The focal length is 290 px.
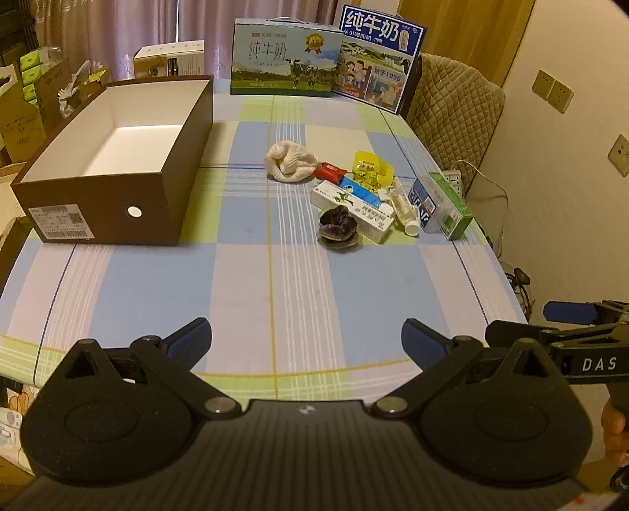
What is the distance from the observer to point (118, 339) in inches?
10.33

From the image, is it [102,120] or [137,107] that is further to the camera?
[137,107]

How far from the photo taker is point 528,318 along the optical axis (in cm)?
55.5

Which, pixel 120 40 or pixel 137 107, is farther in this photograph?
pixel 120 40

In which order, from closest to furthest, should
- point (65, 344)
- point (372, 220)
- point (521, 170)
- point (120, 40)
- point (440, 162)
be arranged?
point (65, 344) < point (372, 220) < point (521, 170) < point (440, 162) < point (120, 40)

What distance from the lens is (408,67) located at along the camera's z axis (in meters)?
0.634

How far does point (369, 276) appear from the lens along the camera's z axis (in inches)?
14.84

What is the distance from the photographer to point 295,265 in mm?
370

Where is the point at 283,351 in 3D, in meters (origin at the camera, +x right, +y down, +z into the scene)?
(-0.026, 0.108, 0.294)

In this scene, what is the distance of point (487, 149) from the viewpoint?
0.958m

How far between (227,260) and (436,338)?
0.299 m

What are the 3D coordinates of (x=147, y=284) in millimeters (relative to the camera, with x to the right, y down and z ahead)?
(-193, 43, 314)

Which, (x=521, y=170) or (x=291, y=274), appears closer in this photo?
(x=291, y=274)

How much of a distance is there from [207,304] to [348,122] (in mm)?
547

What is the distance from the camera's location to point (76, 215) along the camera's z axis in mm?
285

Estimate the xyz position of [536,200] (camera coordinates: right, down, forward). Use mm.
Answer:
(757, -159, 740)

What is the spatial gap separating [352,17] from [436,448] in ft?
2.813

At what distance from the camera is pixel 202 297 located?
319 millimetres

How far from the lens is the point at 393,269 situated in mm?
390

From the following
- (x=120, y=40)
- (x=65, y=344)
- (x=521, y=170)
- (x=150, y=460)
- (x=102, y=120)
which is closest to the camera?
(x=150, y=460)

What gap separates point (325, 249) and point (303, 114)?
0.415 m

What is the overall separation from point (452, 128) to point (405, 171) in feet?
1.709

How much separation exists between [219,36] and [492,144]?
1457mm
